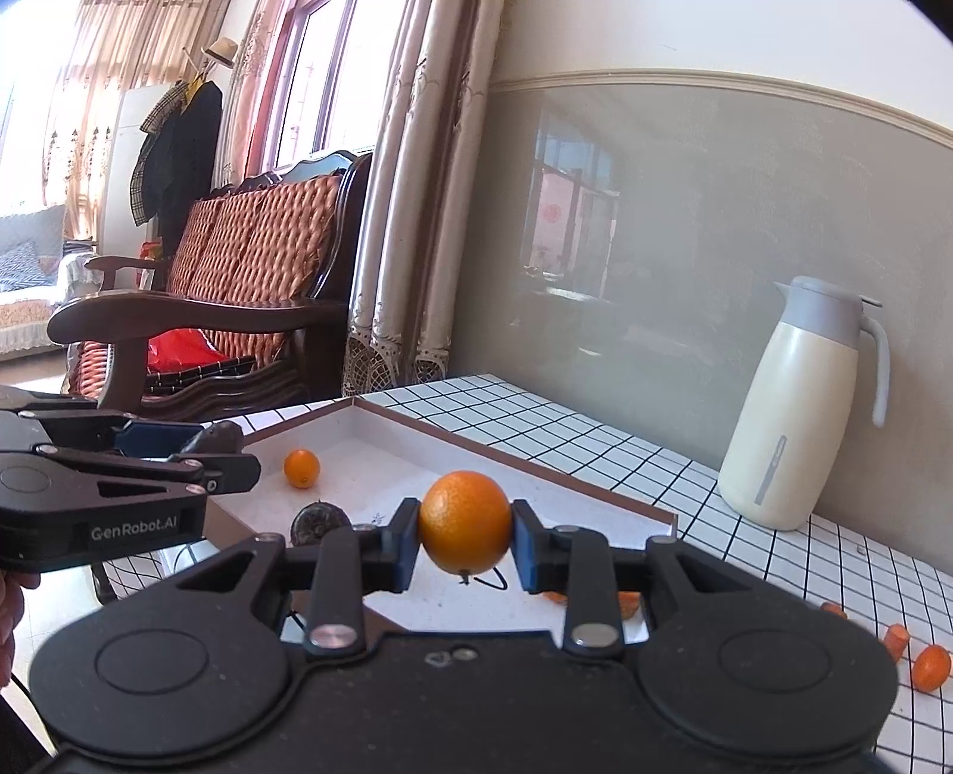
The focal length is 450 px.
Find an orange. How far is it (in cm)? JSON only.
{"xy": [465, 529], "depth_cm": 12.4}
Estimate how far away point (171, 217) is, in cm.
175.5
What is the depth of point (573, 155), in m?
0.632
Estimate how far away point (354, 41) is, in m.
1.167
